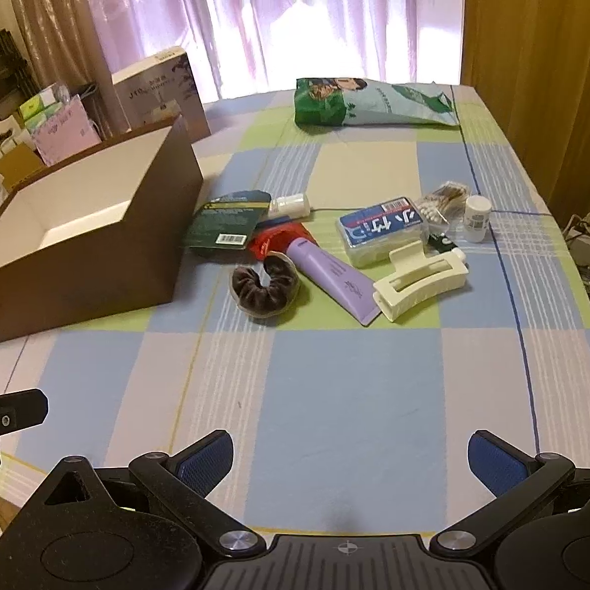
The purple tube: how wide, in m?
0.033

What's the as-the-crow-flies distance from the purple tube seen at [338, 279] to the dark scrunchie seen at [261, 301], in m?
0.074

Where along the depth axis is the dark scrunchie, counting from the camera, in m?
0.320

